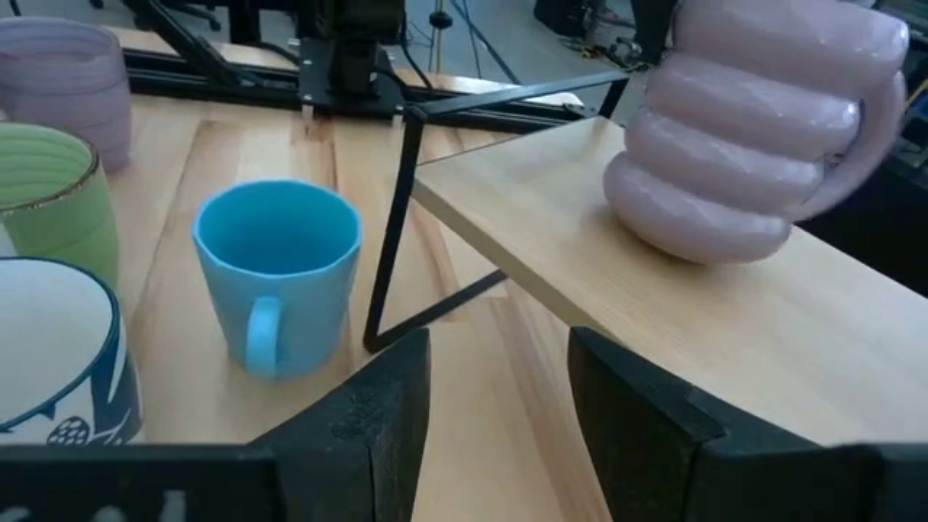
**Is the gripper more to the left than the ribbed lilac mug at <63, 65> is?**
no

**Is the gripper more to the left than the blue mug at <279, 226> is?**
no

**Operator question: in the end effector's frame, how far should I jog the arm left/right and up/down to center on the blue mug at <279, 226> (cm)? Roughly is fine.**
13 cm left, then 3 cm down

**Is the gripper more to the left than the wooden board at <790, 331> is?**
yes

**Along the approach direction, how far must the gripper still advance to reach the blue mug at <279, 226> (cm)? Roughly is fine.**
about 20 cm

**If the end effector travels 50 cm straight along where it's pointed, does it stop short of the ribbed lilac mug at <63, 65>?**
no

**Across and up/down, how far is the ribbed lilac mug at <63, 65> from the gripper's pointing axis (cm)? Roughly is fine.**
29 cm left, then 7 cm up

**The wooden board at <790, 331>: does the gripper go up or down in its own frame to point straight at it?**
down

